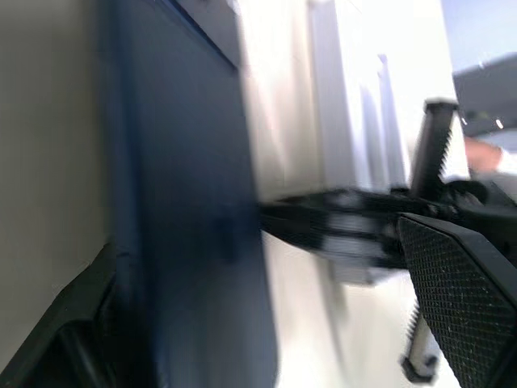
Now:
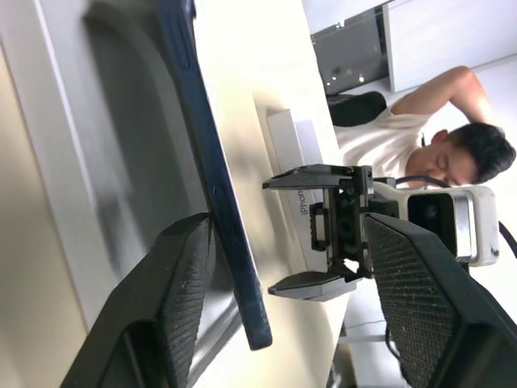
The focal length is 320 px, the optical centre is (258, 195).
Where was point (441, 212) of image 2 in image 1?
out of view
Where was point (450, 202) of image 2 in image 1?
out of view
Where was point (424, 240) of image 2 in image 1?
on the gripper
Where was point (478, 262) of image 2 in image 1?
out of view
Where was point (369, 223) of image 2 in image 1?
on the gripper
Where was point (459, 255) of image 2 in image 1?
out of view
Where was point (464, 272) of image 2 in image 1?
on the gripper
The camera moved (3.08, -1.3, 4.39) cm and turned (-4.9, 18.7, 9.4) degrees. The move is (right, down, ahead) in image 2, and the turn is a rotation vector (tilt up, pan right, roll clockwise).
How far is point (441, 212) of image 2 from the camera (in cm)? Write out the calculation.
In image 1: out of view, so can't triangulate
Estimated depth ≈ 18.8 cm
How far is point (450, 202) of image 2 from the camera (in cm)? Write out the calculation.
In image 1: out of view, so can't triangulate
Estimated depth ≈ 18.2 cm
